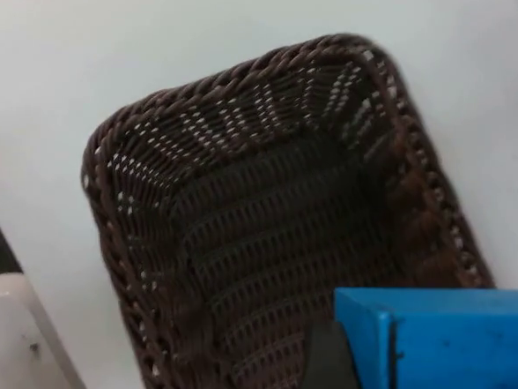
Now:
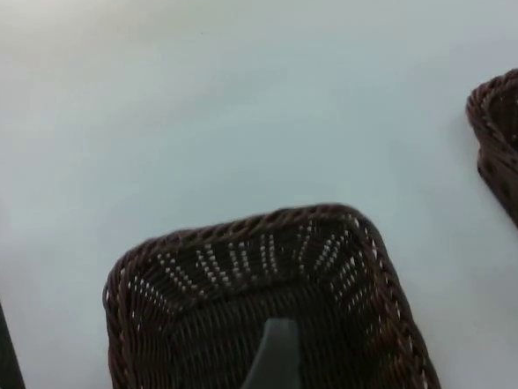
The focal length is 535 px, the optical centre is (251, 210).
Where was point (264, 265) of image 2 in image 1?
[263, 121]
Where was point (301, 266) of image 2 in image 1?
[307, 116]
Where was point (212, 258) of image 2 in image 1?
[201, 120]
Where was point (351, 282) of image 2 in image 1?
[367, 128]
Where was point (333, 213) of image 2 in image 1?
[338, 47]
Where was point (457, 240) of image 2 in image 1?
[494, 57]
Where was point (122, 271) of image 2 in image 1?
[97, 150]
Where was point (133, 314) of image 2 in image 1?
[120, 195]
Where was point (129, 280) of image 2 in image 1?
[108, 159]
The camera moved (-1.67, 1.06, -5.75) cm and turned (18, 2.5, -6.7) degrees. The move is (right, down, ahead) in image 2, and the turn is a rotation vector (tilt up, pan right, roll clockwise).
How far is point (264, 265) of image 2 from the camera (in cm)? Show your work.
Match in image 1: (263, 121)
Lens distortion: small
With the camera's turn undone = (263, 121) rotated by (-18, -2.5, 6.7) degrees = (240, 291)
Shift in y = 291 - 265 = 26 px
Pixels from centre = 291 - 210 = 81 px
Depth = (focal length * move down - pixels from centre * move ahead) / shift = (535 * 1.06 - 81 * (-5.75)) / 26 = (567.1 - (-465.75)) / 26 = 1032.85 / 26 = 39.7 cm
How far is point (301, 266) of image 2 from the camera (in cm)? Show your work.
Match in image 1: (307, 116)
Lens distortion: small
With the camera's turn undone = (307, 116) rotated by (-18, -2.5, 6.7) degrees = (284, 291)
Shift in y = 291 - 266 = 25 px
Pixels from centre = 291 - 210 = 81 px
Depth = (focal length * move down - pixels from centre * move ahead) / shift = (535 * 1.06 - 81 * (-5.75)) / 25 = (567.1 - (-465.75)) / 25 = 1032.85 / 25 = 41.3 cm
